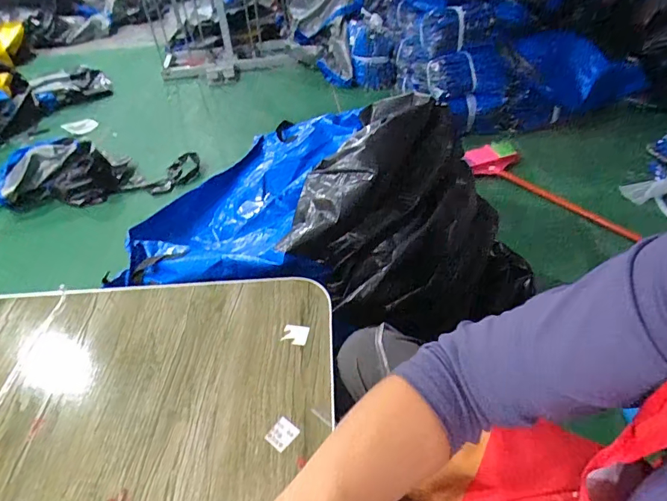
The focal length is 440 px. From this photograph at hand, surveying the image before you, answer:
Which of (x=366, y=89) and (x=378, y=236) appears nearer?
(x=378, y=236)

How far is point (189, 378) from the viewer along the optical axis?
52.8cm

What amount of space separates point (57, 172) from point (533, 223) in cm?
182.4

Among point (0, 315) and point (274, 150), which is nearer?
point (0, 315)

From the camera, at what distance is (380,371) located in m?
0.497

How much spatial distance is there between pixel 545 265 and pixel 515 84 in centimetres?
95.2

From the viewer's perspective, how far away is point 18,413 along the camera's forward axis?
0.507m

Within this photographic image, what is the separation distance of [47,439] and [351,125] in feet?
3.175

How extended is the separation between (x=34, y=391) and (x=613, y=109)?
2809 millimetres

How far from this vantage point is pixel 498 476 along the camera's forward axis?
18.06 inches

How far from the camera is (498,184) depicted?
69.47 inches

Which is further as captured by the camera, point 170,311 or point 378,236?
point 378,236

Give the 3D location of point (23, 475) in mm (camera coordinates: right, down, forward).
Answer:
(-320, 232, 451)

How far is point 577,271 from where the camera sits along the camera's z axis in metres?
1.743

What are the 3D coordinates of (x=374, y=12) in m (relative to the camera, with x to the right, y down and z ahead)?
(0.215, -1.257, 2.314)

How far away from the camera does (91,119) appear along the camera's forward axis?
2.131 meters

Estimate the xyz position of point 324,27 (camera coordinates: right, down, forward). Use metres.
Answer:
(-0.046, -1.176, 2.305)

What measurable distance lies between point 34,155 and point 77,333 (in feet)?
4.381

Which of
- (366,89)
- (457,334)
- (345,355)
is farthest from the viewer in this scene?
(366,89)

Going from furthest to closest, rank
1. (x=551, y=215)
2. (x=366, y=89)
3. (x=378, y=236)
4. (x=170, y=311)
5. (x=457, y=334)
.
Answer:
(x=366, y=89), (x=551, y=215), (x=378, y=236), (x=170, y=311), (x=457, y=334)

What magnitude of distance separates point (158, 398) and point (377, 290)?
363 mm

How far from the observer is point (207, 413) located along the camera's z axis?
49.4 cm

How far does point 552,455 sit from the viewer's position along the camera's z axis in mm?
443
